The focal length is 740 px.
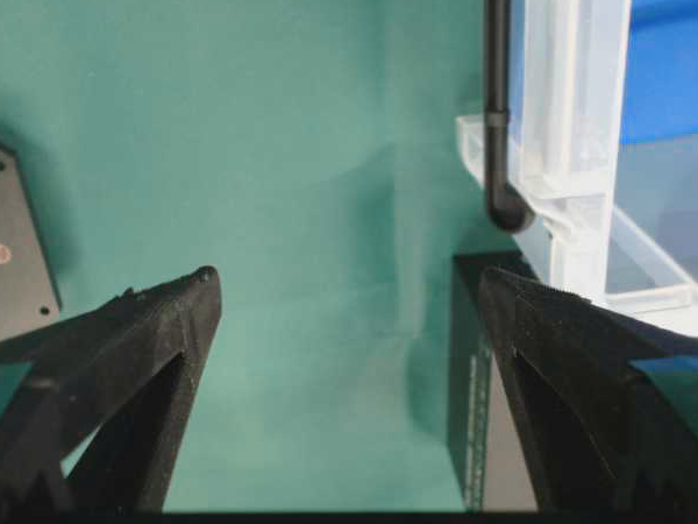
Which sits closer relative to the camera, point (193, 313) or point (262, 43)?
point (193, 313)

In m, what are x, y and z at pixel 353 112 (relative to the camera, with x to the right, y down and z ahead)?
(0.002, -0.075, 0.372)

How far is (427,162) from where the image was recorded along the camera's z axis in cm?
39.0

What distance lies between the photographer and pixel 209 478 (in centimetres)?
46.9

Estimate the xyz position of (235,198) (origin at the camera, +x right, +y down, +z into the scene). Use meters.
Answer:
(-0.059, -0.033, 0.384)

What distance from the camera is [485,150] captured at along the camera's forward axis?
0.278m

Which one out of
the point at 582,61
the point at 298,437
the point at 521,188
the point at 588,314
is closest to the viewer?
the point at 588,314

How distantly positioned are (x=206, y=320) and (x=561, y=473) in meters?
0.076

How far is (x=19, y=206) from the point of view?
13.90 inches

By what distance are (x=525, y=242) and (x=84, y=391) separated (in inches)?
8.94

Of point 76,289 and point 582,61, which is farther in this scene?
point 76,289

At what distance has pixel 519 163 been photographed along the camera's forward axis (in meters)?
0.241

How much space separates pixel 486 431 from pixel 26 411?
30.5 cm

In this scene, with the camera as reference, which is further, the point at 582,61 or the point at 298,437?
the point at 298,437

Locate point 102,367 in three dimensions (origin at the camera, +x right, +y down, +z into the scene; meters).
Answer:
(-0.036, 0.015, 0.109)

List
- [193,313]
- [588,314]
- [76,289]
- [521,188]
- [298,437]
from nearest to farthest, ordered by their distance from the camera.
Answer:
[588,314]
[193,313]
[521,188]
[76,289]
[298,437]

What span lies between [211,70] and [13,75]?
0.090m

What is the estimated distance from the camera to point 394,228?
1.329 ft

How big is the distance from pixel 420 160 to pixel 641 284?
0.495 ft

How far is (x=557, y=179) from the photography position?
22.9cm

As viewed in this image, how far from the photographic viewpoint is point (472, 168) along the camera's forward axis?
362 mm

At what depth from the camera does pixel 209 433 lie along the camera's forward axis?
17.82 inches

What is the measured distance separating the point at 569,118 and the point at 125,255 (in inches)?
9.93
